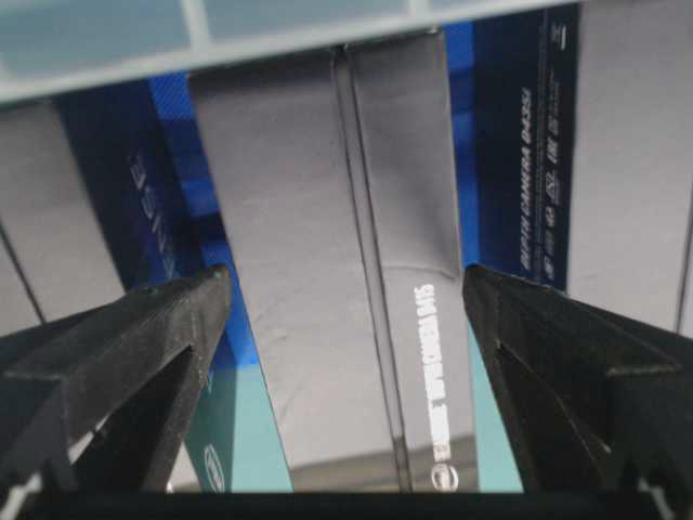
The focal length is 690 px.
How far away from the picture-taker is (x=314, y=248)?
0.164 m

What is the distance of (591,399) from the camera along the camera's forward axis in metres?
0.094

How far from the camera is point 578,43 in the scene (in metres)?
0.152

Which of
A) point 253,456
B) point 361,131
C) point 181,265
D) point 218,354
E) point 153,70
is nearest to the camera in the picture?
point 153,70

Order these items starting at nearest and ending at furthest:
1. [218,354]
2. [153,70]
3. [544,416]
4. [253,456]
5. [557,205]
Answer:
[153,70] → [544,416] → [557,205] → [218,354] → [253,456]

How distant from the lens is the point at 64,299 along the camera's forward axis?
0.540ft

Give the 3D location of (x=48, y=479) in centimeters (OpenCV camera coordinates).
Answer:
(-3.9, 3.0, 9.0)

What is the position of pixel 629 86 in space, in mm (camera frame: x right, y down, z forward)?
(63, -36, 156)

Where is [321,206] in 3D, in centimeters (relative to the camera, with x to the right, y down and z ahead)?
(-0.6, -1.0, 15.9)

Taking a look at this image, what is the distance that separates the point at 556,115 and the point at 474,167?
9.2 centimetres

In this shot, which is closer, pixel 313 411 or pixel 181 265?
pixel 313 411

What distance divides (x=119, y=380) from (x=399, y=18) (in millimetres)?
69

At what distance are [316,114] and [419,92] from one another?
0.022 metres

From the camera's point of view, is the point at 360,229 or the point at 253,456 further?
the point at 253,456

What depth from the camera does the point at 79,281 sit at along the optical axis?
16.3 centimetres

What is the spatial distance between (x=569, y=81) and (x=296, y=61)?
63mm

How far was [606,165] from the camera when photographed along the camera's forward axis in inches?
6.46

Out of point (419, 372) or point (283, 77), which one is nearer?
point (283, 77)

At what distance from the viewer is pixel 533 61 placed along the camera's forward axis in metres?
0.179

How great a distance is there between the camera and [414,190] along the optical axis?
0.160m

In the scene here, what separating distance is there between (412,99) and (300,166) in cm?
2.8

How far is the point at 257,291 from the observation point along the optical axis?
168 millimetres
